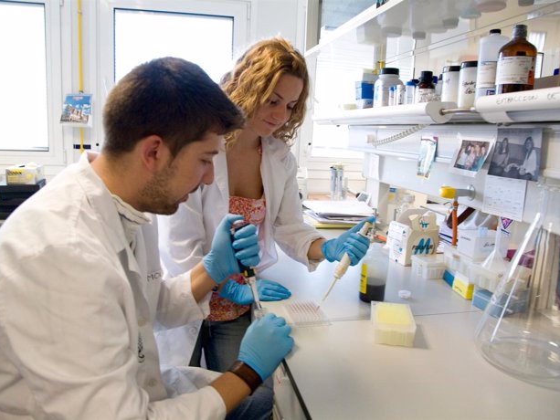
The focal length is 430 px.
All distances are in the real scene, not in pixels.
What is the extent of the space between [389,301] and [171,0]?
2.71m

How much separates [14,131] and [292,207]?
251 cm

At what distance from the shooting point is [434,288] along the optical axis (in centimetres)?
131

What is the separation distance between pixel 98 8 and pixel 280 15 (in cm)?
125

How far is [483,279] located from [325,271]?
494 mm

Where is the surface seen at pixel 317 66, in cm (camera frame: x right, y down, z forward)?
(25, -96, 291)

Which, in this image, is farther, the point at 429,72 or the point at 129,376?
the point at 429,72

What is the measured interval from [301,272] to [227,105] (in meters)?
0.78

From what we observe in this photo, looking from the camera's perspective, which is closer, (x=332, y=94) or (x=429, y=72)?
(x=429, y=72)

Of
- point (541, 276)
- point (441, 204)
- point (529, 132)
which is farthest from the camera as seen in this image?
point (441, 204)

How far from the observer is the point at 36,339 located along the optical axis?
2.08ft

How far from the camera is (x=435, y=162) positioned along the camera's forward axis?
158 centimetres

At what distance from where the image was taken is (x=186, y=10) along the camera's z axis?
3.06m

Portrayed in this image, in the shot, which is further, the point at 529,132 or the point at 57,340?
the point at 529,132

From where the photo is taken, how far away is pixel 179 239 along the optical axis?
1.40 m

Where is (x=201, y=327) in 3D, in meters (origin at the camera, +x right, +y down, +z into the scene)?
(-0.26, 0.39, 1.44)

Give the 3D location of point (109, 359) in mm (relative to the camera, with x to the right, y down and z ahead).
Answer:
(-261, 228, 662)

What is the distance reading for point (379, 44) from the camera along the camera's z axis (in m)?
1.86

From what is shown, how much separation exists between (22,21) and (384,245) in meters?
2.88

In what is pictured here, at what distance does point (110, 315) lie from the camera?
0.68 m

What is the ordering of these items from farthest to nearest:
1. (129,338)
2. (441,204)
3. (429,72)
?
(441,204) > (429,72) > (129,338)

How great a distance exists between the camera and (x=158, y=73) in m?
0.79

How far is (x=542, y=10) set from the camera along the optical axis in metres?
1.15
